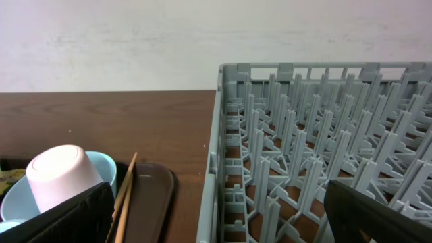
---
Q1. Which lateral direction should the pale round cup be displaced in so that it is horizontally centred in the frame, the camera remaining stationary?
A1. right

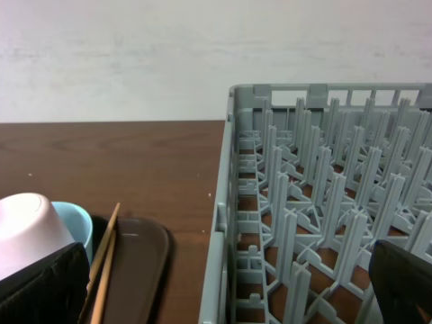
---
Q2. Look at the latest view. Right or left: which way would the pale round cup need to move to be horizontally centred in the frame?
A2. right

